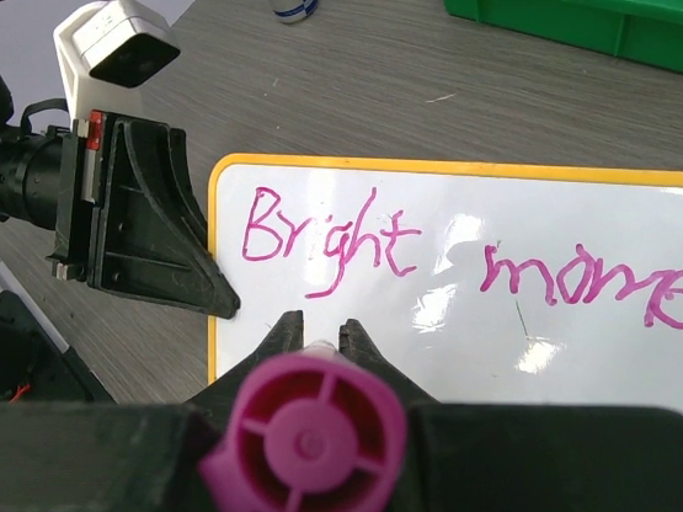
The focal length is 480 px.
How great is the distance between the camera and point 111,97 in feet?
0.89

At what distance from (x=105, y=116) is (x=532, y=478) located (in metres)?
0.27

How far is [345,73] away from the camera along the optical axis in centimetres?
47.7

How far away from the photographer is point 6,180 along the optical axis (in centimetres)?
27.4

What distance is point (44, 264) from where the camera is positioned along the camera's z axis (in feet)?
1.65

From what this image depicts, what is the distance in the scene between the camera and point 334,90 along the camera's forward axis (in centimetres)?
47.1

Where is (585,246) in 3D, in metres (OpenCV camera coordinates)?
(0.095, -0.004, 0.190)

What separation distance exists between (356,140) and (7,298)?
0.39 meters

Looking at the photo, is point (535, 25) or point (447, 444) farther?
point (535, 25)

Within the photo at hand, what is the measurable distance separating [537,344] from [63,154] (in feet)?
0.83

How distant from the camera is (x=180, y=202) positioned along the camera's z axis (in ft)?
0.94

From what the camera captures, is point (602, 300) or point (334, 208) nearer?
point (602, 300)

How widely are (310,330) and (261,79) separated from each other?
14.08 inches

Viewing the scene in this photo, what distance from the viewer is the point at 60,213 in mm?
258

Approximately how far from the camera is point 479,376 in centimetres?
21.3

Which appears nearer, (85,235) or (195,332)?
(85,235)

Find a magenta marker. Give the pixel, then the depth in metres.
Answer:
[309, 441], 0.048 metres

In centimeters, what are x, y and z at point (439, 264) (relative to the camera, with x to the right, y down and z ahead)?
(4.4, 0.4, 21.7)
